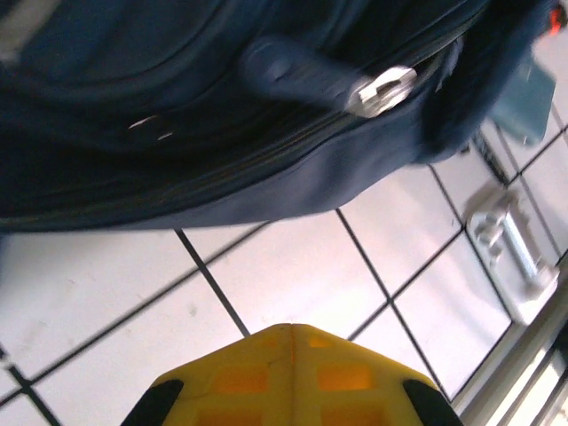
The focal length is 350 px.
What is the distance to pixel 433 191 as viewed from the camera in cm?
28.8

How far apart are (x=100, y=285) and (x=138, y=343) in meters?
0.037

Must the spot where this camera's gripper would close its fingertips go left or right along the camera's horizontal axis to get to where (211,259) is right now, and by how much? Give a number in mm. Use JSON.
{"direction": "left", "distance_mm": 43}

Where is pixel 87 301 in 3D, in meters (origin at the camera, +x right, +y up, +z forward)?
(-0.101, -0.044, 0.180)

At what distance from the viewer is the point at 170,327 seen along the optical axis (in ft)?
0.638

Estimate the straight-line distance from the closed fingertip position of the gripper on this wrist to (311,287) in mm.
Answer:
141

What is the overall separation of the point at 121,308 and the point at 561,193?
0.423 metres

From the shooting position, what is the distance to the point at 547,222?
347 mm

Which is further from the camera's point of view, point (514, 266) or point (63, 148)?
point (514, 266)

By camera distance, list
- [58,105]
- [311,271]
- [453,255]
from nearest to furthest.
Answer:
[58,105]
[311,271]
[453,255]

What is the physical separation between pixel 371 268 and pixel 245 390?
197 mm

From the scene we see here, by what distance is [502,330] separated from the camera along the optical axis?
30.4 cm

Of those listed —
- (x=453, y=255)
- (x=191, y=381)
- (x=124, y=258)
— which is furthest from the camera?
(x=453, y=255)

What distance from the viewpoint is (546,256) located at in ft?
1.116

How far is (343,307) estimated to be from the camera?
0.241 meters

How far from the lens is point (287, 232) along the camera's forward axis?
230 mm

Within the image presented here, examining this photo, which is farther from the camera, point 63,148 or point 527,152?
point 527,152

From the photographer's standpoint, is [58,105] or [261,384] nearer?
[261,384]

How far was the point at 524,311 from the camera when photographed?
11.71 inches

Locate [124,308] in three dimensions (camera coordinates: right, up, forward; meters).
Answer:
(-0.084, -0.050, 0.186)

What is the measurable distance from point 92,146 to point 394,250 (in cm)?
21.0

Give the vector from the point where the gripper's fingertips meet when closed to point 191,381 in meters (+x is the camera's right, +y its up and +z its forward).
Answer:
(-0.018, 0.004, -0.030)

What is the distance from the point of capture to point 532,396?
30.5 centimetres

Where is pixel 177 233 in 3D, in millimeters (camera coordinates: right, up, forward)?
(-60, -11, 202)

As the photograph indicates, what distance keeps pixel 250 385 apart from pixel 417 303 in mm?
227

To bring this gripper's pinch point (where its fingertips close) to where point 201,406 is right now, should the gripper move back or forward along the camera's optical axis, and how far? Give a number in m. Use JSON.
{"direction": "back", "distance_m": 0.036}

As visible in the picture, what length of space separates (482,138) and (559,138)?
12.7 cm
